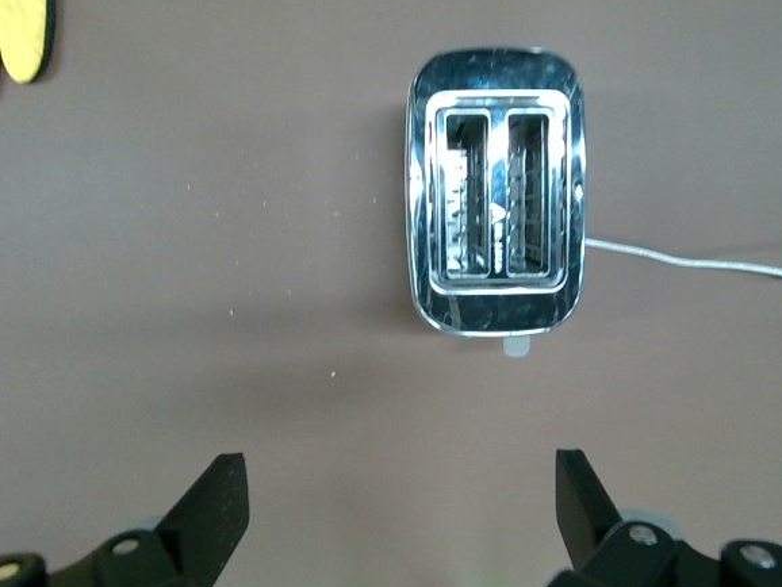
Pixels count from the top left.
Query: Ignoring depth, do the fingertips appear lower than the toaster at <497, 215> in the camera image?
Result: Yes
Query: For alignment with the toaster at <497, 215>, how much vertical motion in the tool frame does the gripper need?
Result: 73 millimeters up
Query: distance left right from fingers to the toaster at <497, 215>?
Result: 65 millimeters right
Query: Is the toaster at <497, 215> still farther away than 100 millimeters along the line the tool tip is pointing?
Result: Yes
